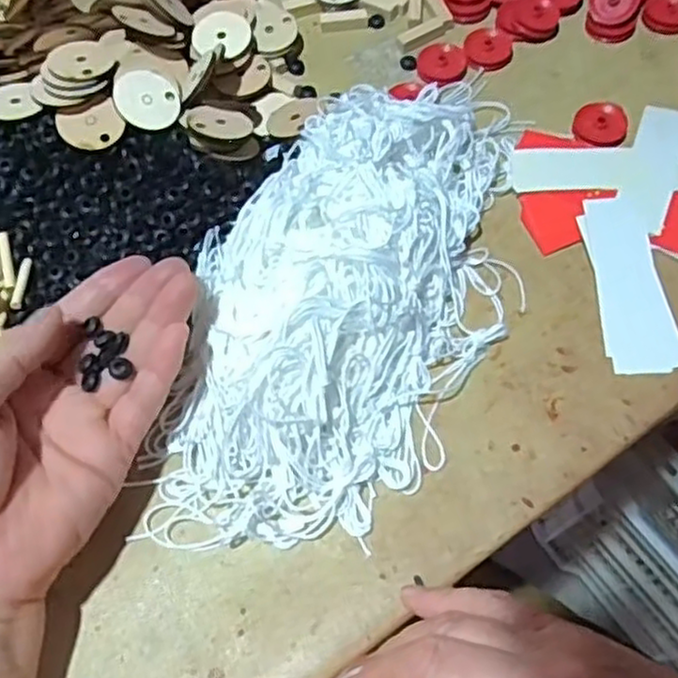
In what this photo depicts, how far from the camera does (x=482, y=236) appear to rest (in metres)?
0.38

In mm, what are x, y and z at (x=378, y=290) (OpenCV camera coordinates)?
(18, -22, 323)

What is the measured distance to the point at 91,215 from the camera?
38.7 cm

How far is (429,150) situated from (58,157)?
19.6 centimetres

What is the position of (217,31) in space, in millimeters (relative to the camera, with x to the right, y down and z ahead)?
(-70, -177, 418)

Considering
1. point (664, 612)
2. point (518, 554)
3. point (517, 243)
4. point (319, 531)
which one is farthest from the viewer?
point (518, 554)

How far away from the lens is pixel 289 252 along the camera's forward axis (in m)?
0.33

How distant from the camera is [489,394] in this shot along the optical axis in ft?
1.12

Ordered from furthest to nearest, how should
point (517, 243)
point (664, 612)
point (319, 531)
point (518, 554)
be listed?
point (518, 554) → point (664, 612) → point (517, 243) → point (319, 531)

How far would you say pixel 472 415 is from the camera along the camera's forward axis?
0.34m

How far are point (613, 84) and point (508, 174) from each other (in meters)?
0.09

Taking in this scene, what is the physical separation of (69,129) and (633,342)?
30.2cm

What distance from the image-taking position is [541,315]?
0.36 metres

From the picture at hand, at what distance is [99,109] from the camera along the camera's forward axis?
15.00 inches

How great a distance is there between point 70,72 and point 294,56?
5.15 inches

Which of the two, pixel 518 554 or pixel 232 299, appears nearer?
pixel 232 299

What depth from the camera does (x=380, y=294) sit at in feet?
1.06

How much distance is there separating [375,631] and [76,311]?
0.619ft

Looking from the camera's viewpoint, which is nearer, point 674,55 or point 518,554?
point 674,55

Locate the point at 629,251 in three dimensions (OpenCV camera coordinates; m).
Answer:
(0.144, -0.044, 0.359)

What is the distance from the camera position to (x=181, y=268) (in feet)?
1.05

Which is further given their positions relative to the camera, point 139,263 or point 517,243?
point 517,243

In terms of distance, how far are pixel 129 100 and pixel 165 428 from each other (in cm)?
17.4
